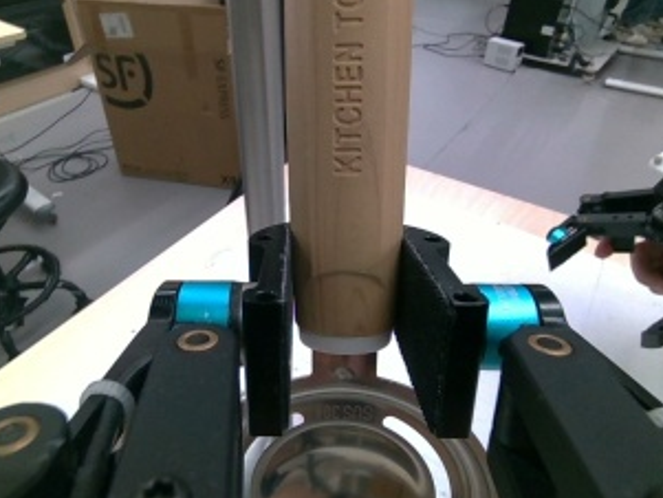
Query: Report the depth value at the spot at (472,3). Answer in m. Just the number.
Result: 4.14
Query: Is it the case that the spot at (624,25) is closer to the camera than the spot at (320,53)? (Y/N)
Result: N
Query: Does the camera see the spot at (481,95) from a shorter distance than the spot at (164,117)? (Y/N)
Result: N
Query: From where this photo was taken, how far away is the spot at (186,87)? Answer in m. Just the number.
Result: 1.57
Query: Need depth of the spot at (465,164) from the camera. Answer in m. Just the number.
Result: 2.11
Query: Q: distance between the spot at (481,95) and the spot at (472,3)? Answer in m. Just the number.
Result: 1.91
